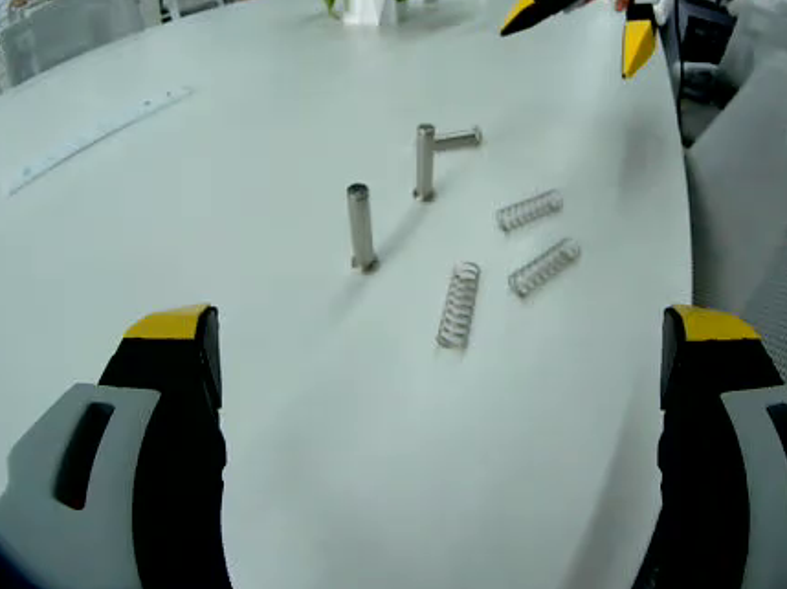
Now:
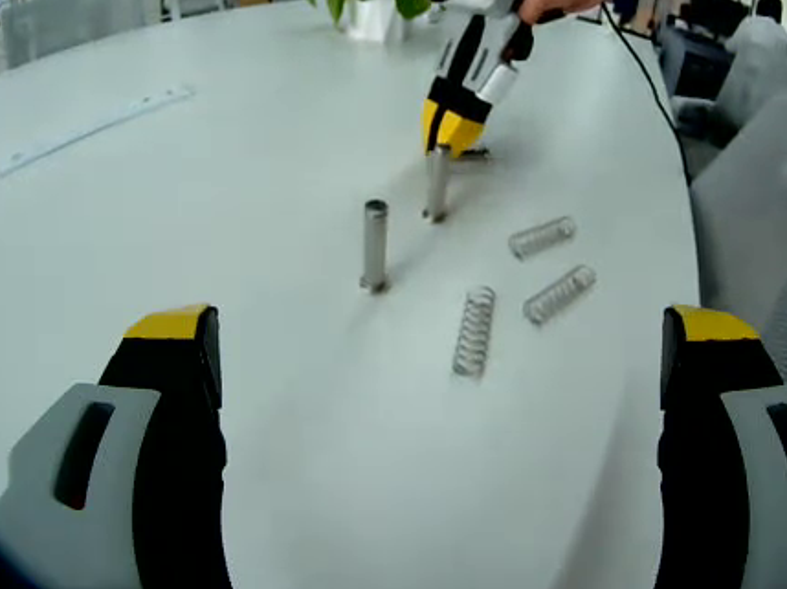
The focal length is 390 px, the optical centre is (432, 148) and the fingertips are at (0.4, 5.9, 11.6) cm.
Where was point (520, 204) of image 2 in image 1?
[508, 179]
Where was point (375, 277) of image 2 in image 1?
[365, 258]
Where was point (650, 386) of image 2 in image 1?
[650, 381]
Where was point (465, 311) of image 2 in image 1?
[450, 286]
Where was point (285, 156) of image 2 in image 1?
[281, 148]
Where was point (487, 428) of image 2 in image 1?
[471, 400]
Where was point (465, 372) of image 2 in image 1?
[449, 345]
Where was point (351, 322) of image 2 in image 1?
[341, 304]
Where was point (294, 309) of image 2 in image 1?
[288, 294]
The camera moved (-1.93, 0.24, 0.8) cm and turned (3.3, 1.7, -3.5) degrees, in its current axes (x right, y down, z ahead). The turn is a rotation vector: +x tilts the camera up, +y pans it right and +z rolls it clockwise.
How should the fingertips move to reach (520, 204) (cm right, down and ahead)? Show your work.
In image 1: (508, 179)
Lens distortion: small
With the camera's turn undone = (508, 179) rotated by (-3.3, -1.7, 3.5) degrees = (494, 206)
Shift in x = 494 - 520 = -26 px
Pixels from centre = 494 - 432 = 62 px
Depth = (focal length * move right - pixels from centre * move ahead) / shift = (390 * (-1.93) - 62 * 0.8) / (-26) = (-752.7 - 49.6) / (-26) = -802.3 / (-26) = 30.9 cm
Right of the camera: about 7.1 cm
Down from the camera: about 4.6 cm
Offset = (right, down, depth) - fingertips = (7.1, 4.6, 30.9) - (0.4, 5.9, 11.6) = (6.7, -1.3, 19.3) cm
Between the fingers? no
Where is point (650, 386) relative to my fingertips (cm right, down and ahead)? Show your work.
In image 1: (650, 381)
Lens distortion: too large to triangulate
Estimated depth: about 15.9 cm
Right of the camera: about 11.9 cm
Down from the camera: about 13.1 cm
Offset = (right, down, depth) - fingertips = (11.9, 13.1, 15.9) - (0.4, 5.9, 11.6) = (11.5, 7.2, 4.3) cm
Between the fingers? no
